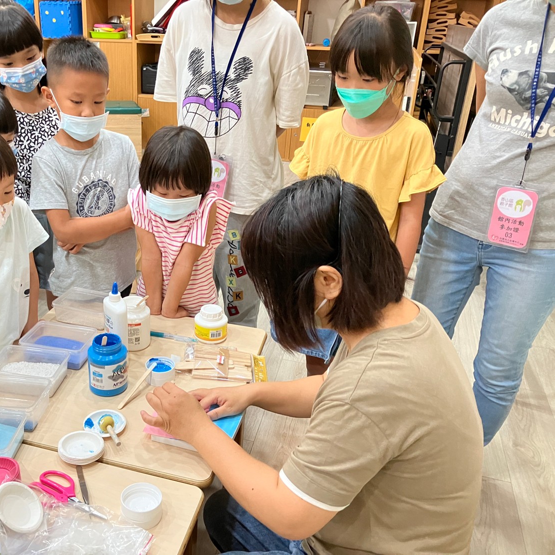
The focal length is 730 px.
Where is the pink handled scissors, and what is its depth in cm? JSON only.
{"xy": [63, 491], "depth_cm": 110.1}
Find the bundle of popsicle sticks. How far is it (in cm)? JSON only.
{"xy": [218, 364], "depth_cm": 139.5}
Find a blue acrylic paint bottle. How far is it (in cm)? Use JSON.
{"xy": [108, 365], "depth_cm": 127.1}
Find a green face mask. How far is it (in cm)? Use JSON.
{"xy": [364, 100], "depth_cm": 158.5}
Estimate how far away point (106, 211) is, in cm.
173.4
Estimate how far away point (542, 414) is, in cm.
215.7
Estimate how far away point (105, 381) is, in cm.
128.8
